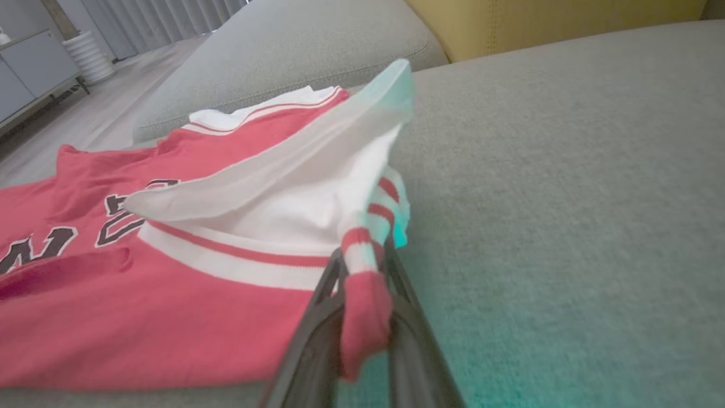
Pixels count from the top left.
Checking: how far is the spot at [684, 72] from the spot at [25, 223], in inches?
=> Just about 18.6 in.
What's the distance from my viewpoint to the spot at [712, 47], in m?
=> About 0.236 m from the camera.
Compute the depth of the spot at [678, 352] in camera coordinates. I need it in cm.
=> About 9.4 cm.
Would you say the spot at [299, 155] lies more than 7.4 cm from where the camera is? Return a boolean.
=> True
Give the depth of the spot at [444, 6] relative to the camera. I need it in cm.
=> That's 54.5 cm.
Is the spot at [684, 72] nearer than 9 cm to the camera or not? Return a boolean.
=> False
